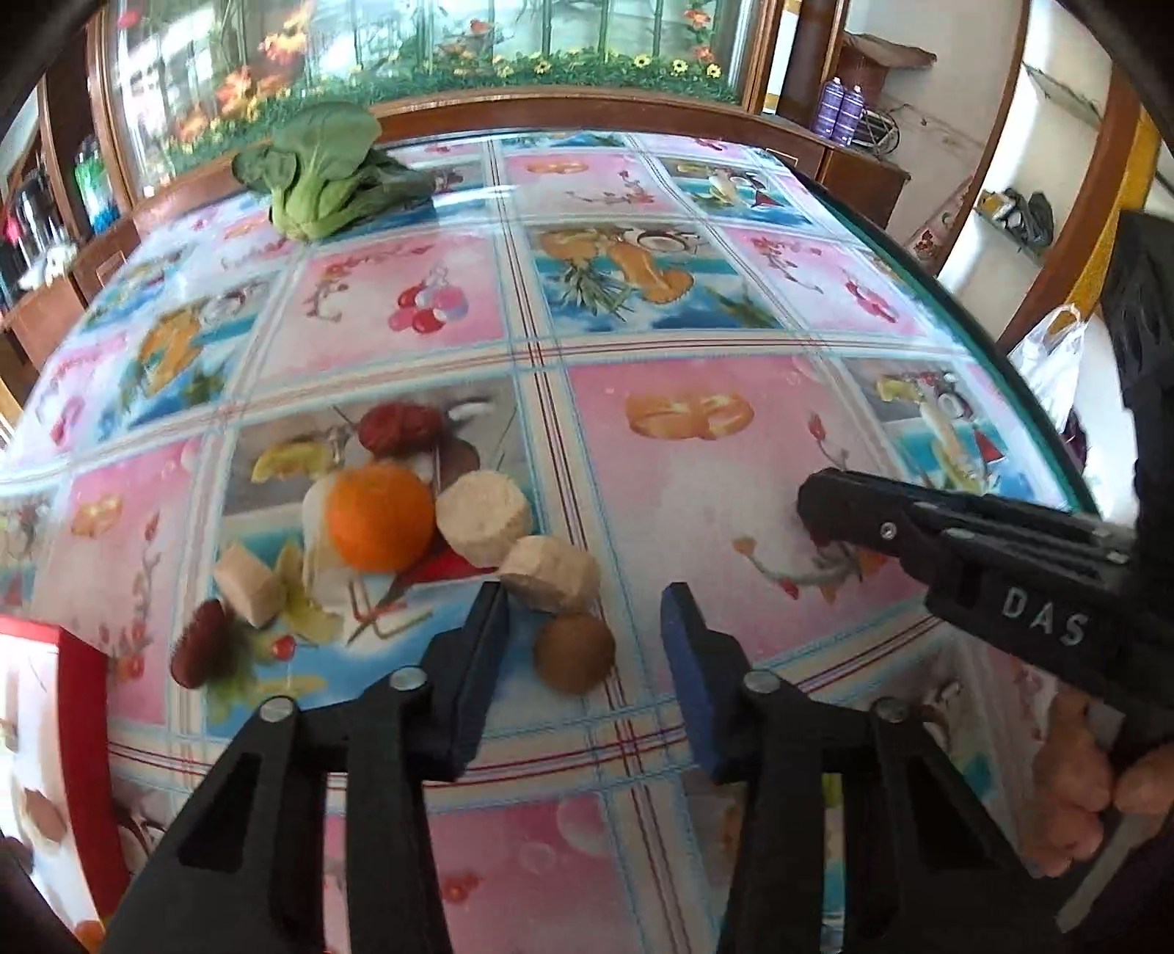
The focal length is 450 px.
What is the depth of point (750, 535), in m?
0.14
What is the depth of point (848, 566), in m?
0.14
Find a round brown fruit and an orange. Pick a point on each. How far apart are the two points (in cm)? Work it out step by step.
Round brown fruit: pixel (577, 643), depth ≈ 10.2 cm
Orange: pixel (381, 514), depth ≈ 11.3 cm
Difference in the image plane ≈ 6.0 cm
Depth difference = 11.3 − 10.2 = 1.1 cm
Straight-line distance = √(difference in the image plane² + depth difference²) = √(6.0² + 1.1²) = 6.1 cm
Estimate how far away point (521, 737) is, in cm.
10.5
